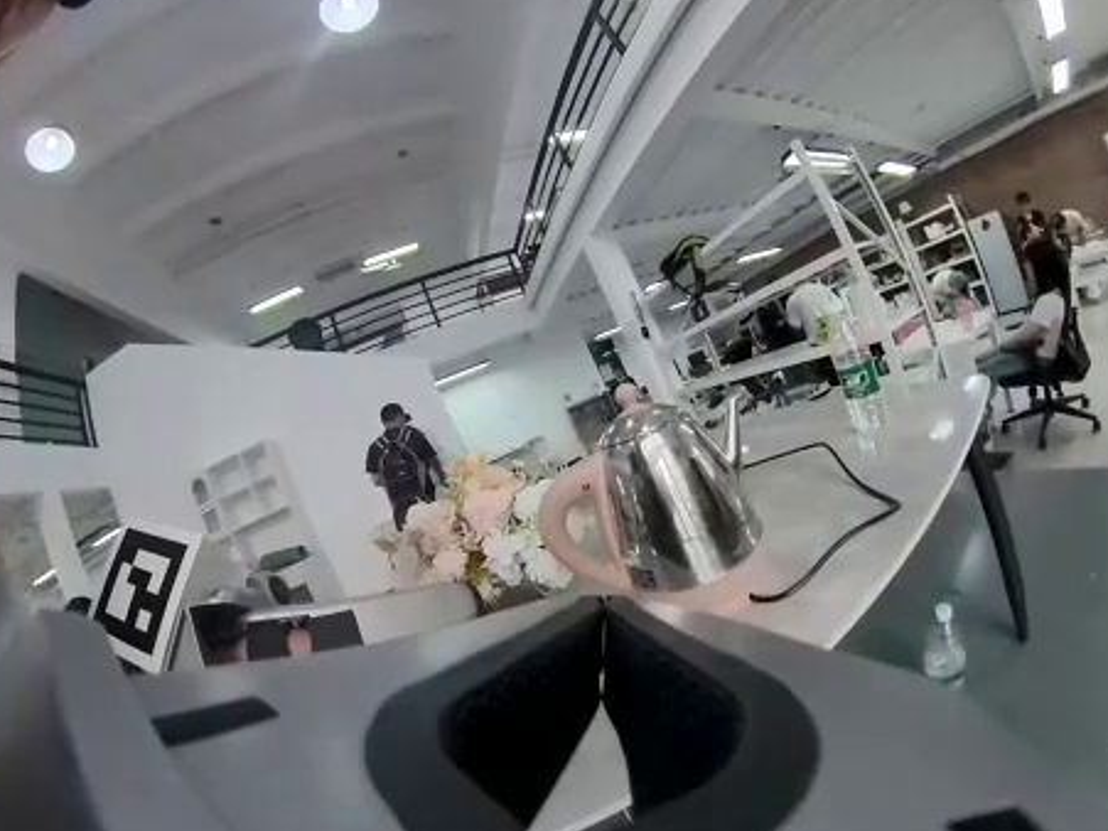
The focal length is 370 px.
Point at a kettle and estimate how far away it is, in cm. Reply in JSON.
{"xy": [679, 522], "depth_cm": 32.1}
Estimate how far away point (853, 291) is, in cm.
157.4
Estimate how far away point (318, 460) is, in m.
3.006
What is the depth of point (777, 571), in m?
0.332
